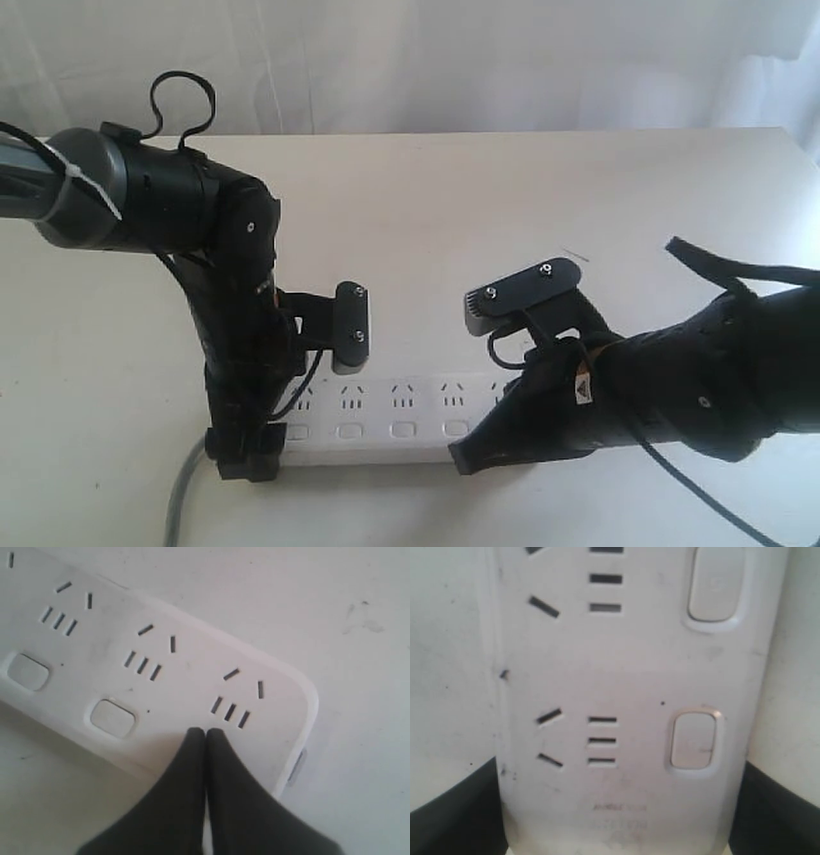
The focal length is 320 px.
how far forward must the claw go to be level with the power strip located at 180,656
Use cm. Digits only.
2.4

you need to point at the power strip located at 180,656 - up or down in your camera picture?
up

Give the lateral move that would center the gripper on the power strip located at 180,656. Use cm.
0.9 left

